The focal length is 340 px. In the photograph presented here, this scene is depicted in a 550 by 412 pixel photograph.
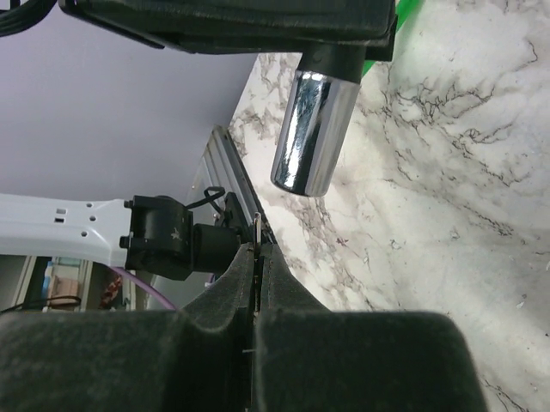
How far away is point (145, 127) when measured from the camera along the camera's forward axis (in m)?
0.61

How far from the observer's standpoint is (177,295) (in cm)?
68.0

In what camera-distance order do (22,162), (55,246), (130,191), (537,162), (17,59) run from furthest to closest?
(130,191), (22,162), (17,59), (55,246), (537,162)

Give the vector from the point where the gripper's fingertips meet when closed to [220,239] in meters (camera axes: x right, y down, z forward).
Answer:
(-0.066, 0.020, 0.276)

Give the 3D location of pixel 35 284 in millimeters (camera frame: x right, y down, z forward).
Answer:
(-1508, 475, 2074)

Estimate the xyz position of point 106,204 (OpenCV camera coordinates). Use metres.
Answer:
(-0.186, -0.004, 0.365)

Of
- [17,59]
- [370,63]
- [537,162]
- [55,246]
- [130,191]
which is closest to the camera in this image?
[537,162]

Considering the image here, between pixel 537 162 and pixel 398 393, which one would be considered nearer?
pixel 398 393

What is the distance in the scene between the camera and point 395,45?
27.3 cm

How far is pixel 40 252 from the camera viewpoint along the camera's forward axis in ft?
1.11

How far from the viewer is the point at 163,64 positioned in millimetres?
552

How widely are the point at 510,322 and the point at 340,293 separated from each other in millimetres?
130

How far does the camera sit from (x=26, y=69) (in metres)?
0.50

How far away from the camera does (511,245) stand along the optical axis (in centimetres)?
17.6

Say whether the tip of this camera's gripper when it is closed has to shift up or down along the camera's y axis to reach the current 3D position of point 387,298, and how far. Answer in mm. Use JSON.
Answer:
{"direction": "down", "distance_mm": 45}

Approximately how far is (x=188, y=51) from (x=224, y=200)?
0.39 meters

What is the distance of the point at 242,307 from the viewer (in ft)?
0.27

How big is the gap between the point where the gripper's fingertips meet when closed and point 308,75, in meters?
0.08

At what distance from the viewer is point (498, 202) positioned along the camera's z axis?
0.19 meters

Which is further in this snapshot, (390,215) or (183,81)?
(183,81)

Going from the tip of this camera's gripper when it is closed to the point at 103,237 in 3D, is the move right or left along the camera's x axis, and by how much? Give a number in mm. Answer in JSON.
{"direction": "left", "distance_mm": 175}

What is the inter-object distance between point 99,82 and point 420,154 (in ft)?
1.71

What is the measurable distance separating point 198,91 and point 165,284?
44.1cm

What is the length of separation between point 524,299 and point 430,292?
53mm

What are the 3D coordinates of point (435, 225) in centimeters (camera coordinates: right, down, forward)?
(10.2, 1.1, 21.7)

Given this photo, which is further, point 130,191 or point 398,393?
point 130,191

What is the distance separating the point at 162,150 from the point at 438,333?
0.67 metres
